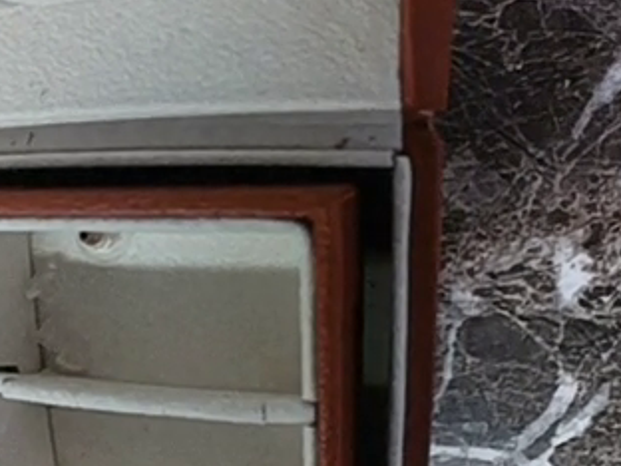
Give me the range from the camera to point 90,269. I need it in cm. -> 9.7 centimeters
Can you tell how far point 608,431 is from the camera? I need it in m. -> 0.150 meters
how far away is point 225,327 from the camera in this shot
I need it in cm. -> 9.2 centimeters
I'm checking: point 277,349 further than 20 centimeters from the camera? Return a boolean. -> false
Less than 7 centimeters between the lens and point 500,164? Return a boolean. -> false
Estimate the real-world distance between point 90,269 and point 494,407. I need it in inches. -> 4.0 inches
